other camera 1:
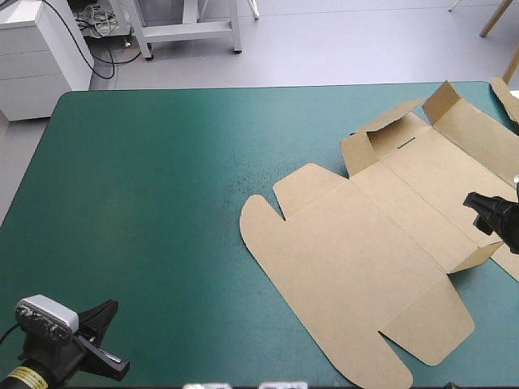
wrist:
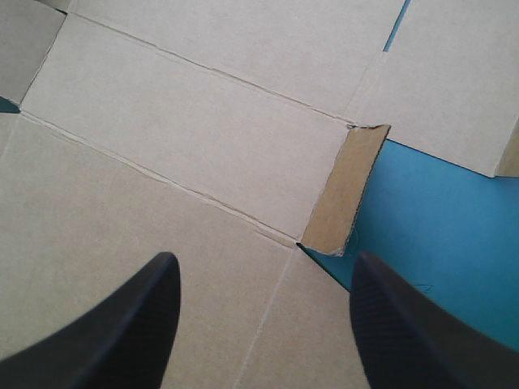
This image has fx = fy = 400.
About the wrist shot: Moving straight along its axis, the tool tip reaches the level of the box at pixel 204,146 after 21.3 cm.
